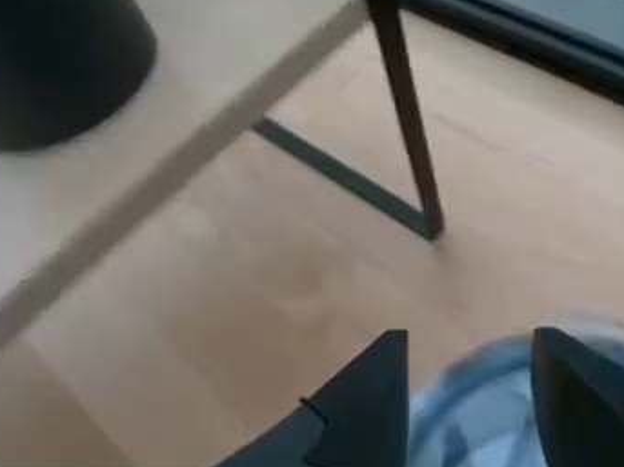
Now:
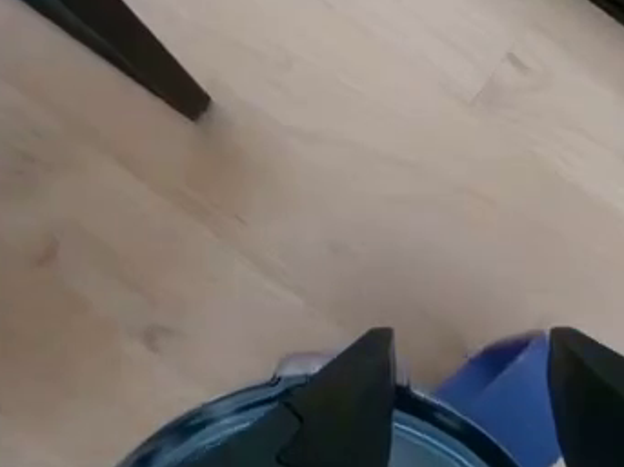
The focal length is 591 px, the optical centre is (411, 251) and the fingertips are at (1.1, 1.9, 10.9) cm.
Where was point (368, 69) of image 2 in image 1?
[561, 206]
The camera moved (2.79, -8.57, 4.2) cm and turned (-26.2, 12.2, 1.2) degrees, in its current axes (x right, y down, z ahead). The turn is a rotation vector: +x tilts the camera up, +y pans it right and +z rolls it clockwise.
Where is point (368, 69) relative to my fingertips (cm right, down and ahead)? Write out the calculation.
In image 1: (561, 206)
Lens distortion: small
With the camera's turn undone = (561, 206) rotated by (26.2, -12.2, -1.2) degrees = (439, -94)
Disparity in y = -94 − 69 = -163 px
Pixels from centre = -94 − 251 = -345 px
Depth = (focal length × move down − pixels from centre × move ahead) ÷ disparity = (591 × (-8.57) − (-345) × 4.2) ÷ (-163) = (-5064.87 − (-1449)) ÷ (-163) = -3615.87 ÷ (-163) = 22.2 cm
Right of the camera = (x − centre x) × depth ÷ focal length = (368 − 411) × 22.2 ÷ 591 = -1.6 cm
Down from the camera = (y − centre y) × depth ÷ focal length = (69 − 251) × 22.2 ÷ 591 = -6.8 cm
Offset = (right, down, depth) − fingertips = (-1.6, -6.8, 22.2) − (1.1, 1.9, 10.9) = (-2.7, -8.7, 11.3) cm
Between the fingers? no
